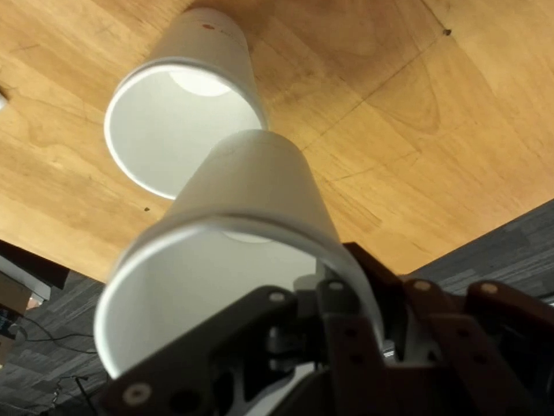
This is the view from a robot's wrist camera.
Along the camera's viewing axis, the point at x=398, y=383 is 8.8 centimeters out.
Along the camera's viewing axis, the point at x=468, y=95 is 34.6 centimeters out.
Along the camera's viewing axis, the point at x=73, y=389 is 282.5 centimeters out.
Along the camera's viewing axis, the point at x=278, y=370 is 12.2 centimeters out.
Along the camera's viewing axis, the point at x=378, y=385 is 8.0 centimeters out.
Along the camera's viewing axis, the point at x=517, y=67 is 32.9 centimeters out.
